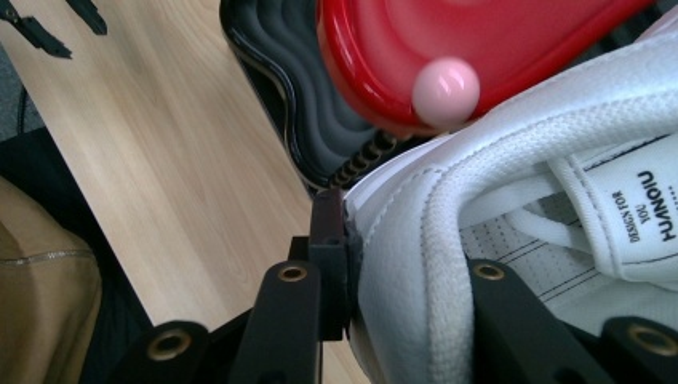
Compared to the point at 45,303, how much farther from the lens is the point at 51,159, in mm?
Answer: 85 millimetres
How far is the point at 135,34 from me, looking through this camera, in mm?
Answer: 467 millimetres
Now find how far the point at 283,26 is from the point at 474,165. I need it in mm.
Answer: 382 millimetres
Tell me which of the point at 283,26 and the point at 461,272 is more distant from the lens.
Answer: the point at 283,26
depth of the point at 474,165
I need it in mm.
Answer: 82 millimetres
